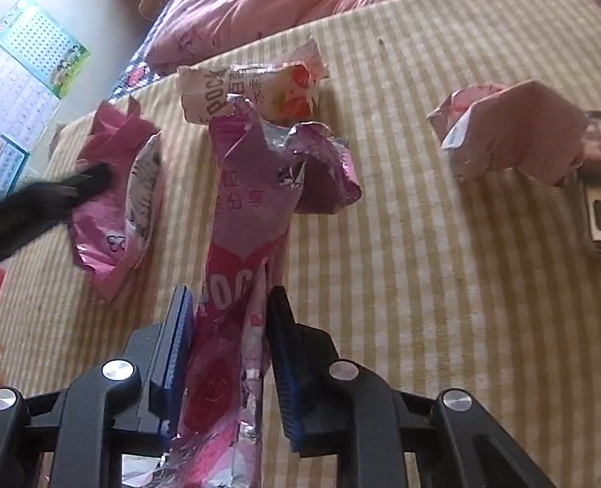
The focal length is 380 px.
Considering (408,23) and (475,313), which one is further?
(408,23)

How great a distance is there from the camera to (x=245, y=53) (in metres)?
0.28

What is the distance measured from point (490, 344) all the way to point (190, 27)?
0.94 meters

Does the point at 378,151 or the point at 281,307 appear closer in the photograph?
the point at 281,307

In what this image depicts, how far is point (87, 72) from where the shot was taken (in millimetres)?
1790

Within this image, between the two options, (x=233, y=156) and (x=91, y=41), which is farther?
(x=91, y=41)

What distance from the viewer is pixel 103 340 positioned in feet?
0.69

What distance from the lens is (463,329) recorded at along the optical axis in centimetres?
14.3

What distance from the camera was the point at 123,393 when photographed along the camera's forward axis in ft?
0.23

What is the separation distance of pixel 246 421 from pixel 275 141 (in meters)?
0.07

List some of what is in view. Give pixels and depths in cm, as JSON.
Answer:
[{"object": "crumpled pink carton", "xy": [506, 135], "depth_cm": 13.4}, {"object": "long pink wrapper", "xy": [227, 384], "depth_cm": 10.0}]

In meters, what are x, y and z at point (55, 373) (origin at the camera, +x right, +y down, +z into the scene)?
(-0.163, 0.095, 0.213)

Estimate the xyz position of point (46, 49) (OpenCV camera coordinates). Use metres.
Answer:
(-1.327, -1.042, 1.519)

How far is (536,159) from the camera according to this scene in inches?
5.47

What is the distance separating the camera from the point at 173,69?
0.92 metres

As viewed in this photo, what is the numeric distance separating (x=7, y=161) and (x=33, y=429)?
188.9 centimetres

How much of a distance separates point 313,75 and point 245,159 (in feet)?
0.46

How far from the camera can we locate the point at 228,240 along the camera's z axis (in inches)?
3.88
